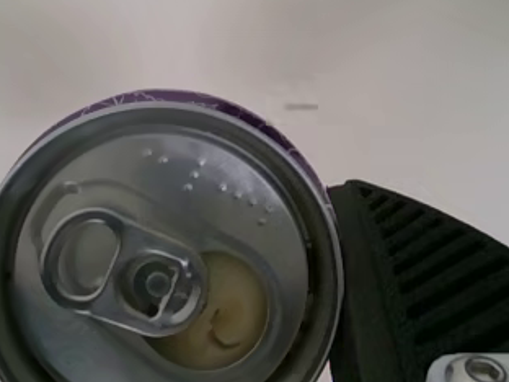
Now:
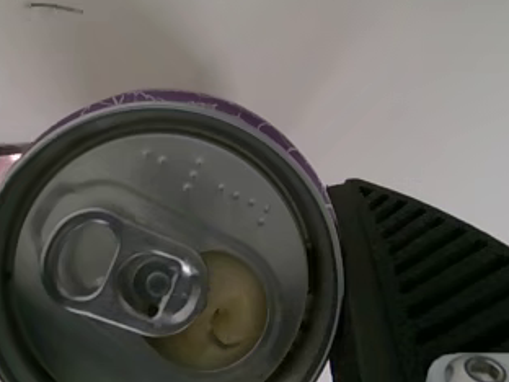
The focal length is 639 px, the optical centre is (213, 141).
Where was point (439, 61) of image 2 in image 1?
out of view
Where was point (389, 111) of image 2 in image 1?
out of view
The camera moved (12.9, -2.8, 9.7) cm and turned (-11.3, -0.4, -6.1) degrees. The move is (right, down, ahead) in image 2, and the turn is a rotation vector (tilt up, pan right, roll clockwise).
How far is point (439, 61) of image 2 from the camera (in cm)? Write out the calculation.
In image 1: out of view, so can't triangulate
Estimated depth ≈ 28.9 cm
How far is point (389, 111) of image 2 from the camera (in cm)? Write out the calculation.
In image 1: out of view, so can't triangulate
Estimated depth ≈ 28.8 cm
